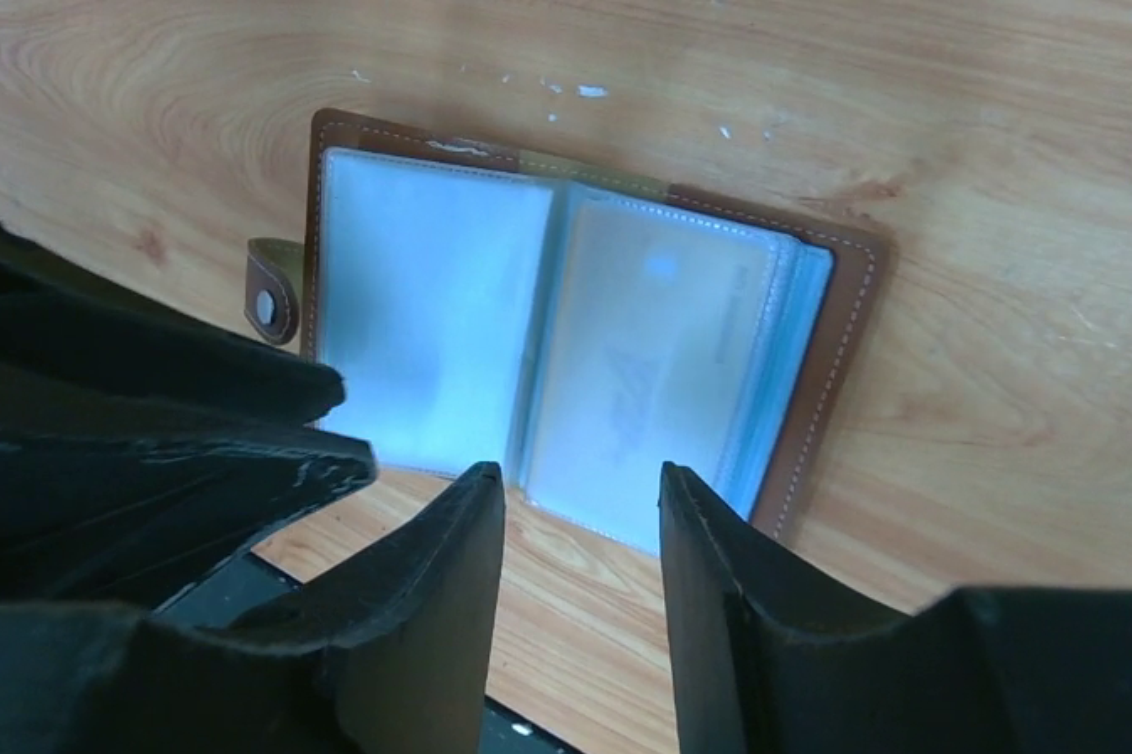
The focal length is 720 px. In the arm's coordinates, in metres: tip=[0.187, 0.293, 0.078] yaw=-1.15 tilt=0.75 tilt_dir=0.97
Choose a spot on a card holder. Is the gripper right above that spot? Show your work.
Card holder: at (579, 320)
Spot straight below the gripper: (646, 420)
Gap right in the picture ~ -0.020 m
Gap up in the picture ~ 0.026 m
Picture right, in the arm's axes = (cos(yaw), sin(yaw)) = (cos(-1.15), sin(-1.15)) = (0.408, -0.913)
Picture up, in the arm's axes = (-sin(yaw), cos(yaw)) = (0.913, 0.408)
Move = gap right * picture right + gap up * picture up = -0.020 * (0.408, -0.913) + 0.026 * (0.913, 0.408) = (0.016, 0.029) m
New position = tip + move = (0.187, 0.293) + (0.016, 0.029) = (0.203, 0.322) m
Distance to move = sqrt(0.016**2 + 0.029**2) = 0.033 m
Lined up (within 0.02 m)? 0.033 >= 0.02, so no
